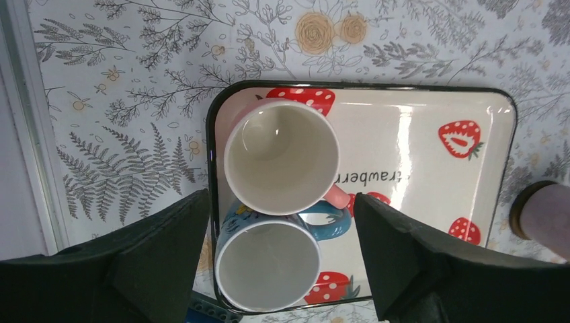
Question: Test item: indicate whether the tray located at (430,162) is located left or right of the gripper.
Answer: right

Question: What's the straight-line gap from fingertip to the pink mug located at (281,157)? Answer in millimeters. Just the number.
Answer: 144

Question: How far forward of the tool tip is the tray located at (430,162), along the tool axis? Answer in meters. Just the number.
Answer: 0.143

